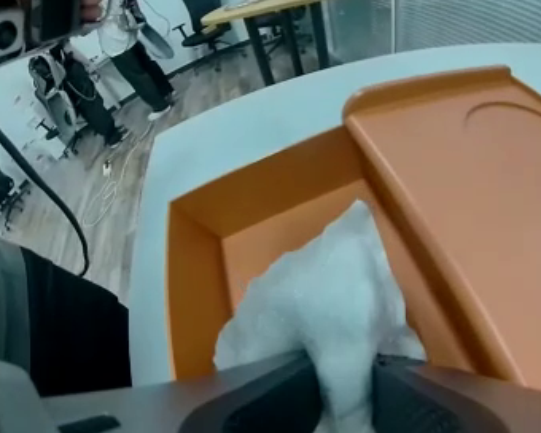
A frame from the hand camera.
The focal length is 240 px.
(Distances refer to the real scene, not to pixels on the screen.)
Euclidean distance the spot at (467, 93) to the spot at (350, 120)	87 mm
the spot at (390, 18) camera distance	1036 mm
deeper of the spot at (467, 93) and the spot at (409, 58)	The spot at (409, 58)
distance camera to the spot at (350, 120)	134 mm
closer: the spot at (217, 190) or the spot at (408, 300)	The spot at (408, 300)
